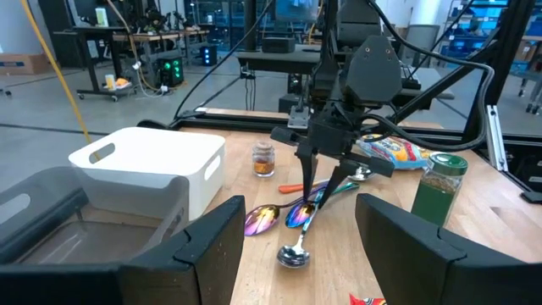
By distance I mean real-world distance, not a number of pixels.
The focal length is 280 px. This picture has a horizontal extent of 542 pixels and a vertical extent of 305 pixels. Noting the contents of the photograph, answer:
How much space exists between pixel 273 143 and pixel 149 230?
1.137ft

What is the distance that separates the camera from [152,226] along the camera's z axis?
37.3 centimetres

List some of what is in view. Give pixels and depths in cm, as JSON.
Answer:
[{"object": "small jar", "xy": [264, 158], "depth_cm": 49.1}]

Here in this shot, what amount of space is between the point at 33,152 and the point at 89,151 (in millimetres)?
2764

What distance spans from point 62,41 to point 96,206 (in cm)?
519.0

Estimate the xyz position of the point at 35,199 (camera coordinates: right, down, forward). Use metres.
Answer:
(-0.289, 0.054, 0.329)

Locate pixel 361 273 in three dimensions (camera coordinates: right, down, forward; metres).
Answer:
(0.101, 0.135, 0.313)

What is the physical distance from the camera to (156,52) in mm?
4683

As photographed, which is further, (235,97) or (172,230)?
(235,97)

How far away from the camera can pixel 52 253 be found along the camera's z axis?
0.33 metres

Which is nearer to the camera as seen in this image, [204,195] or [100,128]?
[204,195]

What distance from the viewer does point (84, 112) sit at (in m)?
3.41

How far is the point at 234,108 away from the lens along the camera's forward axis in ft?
11.74

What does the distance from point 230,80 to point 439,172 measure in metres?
4.93

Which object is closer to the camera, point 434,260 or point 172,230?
point 434,260

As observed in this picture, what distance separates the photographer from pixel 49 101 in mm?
3780

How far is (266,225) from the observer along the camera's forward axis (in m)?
0.37

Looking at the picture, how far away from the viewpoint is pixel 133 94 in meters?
4.21
